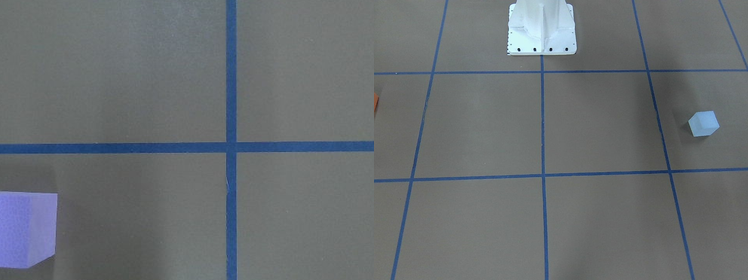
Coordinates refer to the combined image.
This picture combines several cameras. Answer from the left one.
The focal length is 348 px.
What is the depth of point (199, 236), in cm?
34.1
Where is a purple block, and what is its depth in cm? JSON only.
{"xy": [6, 229], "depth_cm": 28.9}
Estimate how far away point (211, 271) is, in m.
0.340
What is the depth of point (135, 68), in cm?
34.7
